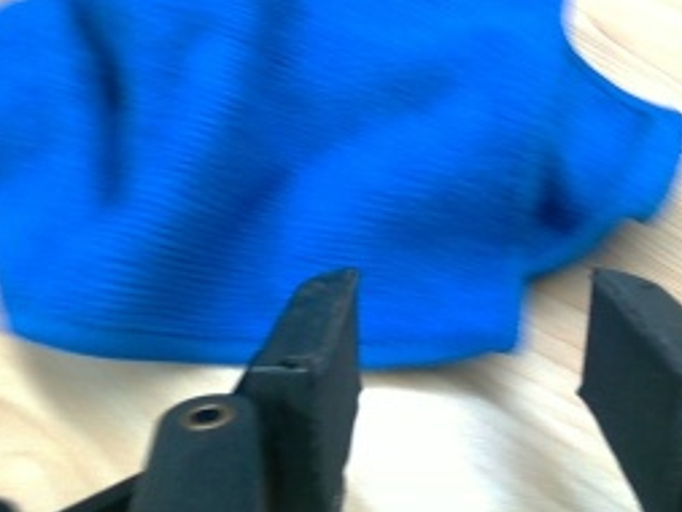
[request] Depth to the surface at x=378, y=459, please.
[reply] 13.0 cm.
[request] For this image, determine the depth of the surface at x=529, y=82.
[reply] 14.6 cm.
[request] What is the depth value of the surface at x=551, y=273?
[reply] 15.2 cm.
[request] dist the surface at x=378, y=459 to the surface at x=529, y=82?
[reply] 10.0 cm.
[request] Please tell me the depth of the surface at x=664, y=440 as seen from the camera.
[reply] 6.7 cm.
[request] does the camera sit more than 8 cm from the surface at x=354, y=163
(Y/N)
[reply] Y.
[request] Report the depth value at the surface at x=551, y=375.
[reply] 13.6 cm.
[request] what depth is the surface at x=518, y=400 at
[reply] 13.3 cm.
